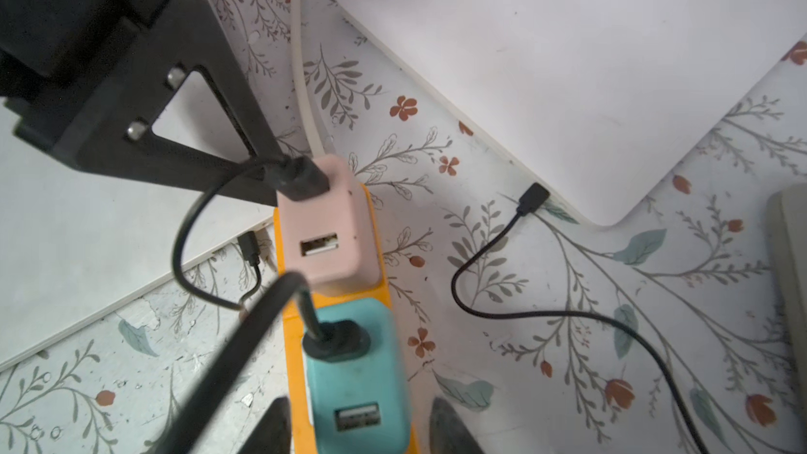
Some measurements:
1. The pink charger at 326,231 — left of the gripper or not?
yep
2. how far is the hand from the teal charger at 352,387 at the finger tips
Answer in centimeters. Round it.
1 centimeter
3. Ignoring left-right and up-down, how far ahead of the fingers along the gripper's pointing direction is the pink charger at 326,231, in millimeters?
30 millimeters
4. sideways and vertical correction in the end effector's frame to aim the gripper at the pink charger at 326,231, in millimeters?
left 11 millimeters, up 43 millimeters
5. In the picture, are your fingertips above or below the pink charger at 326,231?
below
